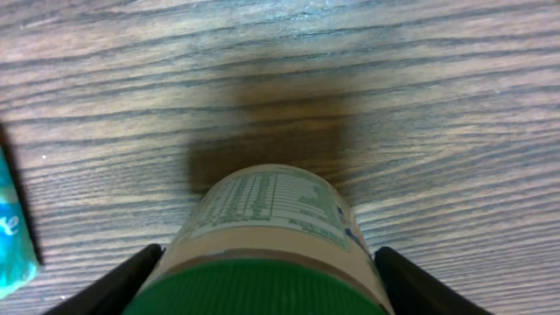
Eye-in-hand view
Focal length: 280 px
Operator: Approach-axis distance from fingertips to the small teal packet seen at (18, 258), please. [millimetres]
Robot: 18mm
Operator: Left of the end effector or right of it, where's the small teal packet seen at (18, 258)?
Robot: left
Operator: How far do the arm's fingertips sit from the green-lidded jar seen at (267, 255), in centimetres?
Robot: 3.5cm
